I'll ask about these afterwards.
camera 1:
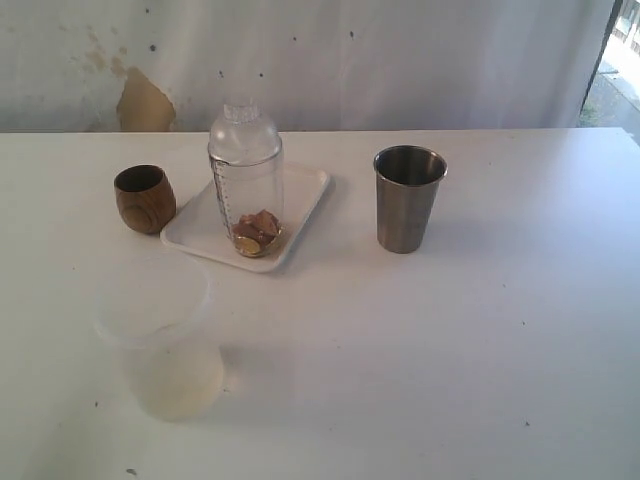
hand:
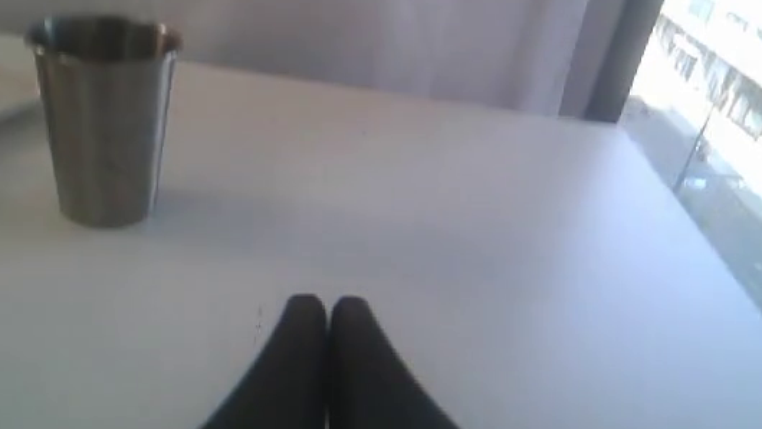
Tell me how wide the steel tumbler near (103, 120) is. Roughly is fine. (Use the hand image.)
3 in.
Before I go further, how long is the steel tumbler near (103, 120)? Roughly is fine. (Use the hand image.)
5 in.
